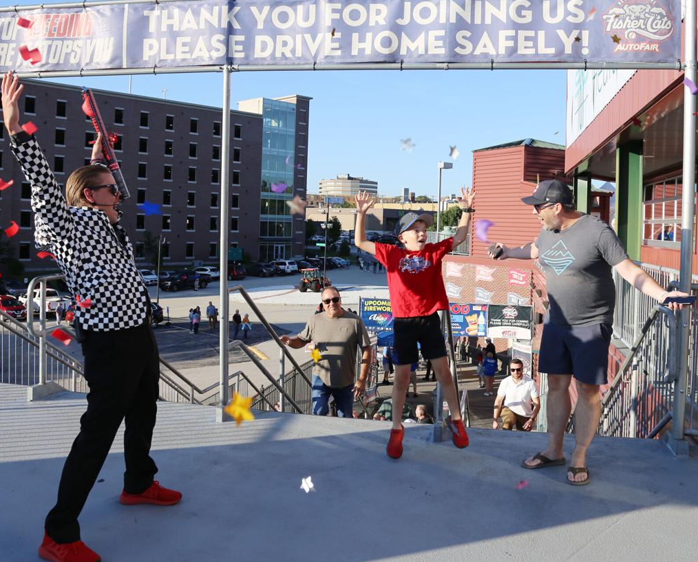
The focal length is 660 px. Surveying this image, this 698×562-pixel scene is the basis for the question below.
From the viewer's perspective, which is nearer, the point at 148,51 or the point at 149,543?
the point at 149,543

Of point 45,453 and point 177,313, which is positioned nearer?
point 45,453

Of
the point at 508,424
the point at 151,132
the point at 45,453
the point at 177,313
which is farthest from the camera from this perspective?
the point at 151,132

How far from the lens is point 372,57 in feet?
15.5

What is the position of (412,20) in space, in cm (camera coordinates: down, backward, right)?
(-185, -471, 45)

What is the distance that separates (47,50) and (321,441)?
146 inches

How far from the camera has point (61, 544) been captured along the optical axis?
2.96 m

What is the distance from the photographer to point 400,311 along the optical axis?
438cm

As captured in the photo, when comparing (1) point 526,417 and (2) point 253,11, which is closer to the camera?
(2) point 253,11

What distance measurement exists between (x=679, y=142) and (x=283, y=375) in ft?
27.1

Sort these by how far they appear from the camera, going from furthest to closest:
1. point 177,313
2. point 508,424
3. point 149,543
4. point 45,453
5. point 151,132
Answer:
point 151,132 → point 177,313 → point 508,424 → point 45,453 → point 149,543

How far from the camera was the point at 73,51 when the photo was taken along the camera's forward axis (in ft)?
17.0

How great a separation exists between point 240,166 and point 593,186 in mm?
47901

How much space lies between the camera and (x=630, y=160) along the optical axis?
12.2 metres

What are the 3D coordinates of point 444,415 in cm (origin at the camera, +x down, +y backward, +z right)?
(95, -471, 68)

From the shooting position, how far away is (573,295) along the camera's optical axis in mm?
3963

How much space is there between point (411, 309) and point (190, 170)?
61603mm

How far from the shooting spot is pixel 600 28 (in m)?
4.47

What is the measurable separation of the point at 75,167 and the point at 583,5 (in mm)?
56776

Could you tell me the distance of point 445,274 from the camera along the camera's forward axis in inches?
1222

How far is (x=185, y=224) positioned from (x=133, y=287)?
62.5 metres

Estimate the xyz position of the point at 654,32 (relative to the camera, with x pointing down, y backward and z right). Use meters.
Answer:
(-1.66, -4.44, 2.05)

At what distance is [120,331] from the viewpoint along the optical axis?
320 centimetres
